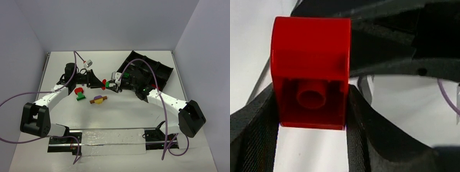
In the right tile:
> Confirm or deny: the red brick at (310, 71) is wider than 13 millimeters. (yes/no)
Yes.
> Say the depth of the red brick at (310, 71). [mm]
Approximately 122 millimeters.
